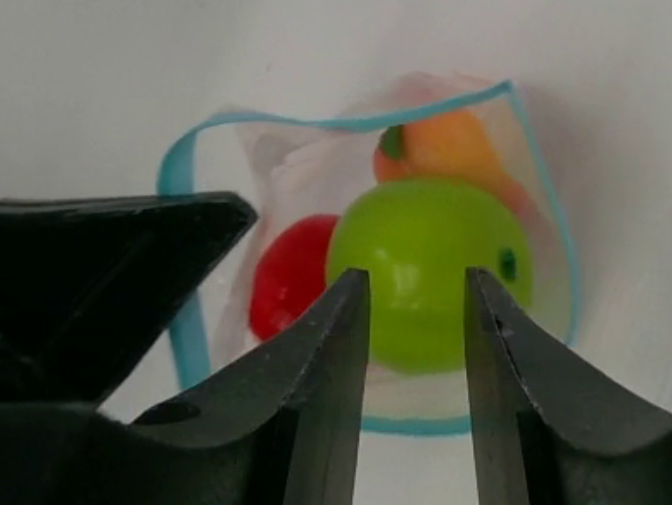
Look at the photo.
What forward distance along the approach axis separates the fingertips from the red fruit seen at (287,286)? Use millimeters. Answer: approx. 95 millimeters
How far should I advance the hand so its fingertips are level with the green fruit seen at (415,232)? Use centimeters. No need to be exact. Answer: approx. 7 centimeters
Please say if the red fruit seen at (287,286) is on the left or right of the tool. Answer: left
